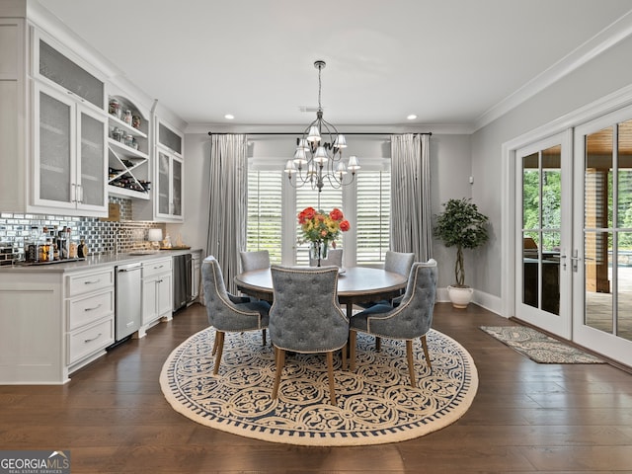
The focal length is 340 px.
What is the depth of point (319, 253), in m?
3.312
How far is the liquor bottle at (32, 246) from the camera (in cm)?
298.8
